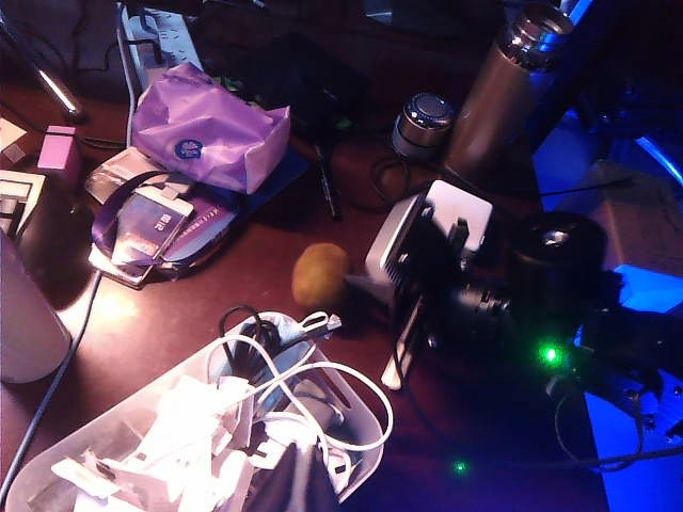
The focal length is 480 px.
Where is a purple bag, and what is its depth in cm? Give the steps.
Position in the image: (193, 127)
Endpoints: (190, 176), (227, 91)
Span in pixels = √((227 − 190)² + (176 − 91)²) = 93 px
Real span ≈ 9.5 cm
Depth = focal length × real span / span in pixels = 480 × 9.5 / 93 = 49.0 cm
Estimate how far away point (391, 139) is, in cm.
64.9
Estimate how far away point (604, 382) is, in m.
0.33
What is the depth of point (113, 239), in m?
0.48
